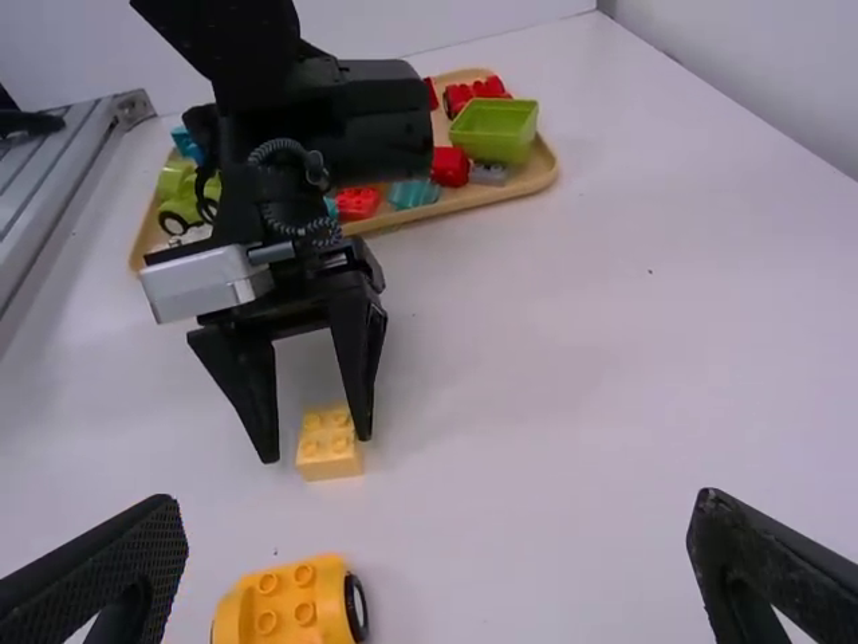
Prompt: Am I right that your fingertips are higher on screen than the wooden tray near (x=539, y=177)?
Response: No.

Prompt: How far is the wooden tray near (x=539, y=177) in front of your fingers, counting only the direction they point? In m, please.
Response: I'd say 0.379 metres.

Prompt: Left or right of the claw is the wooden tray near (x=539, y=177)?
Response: Looks like right.

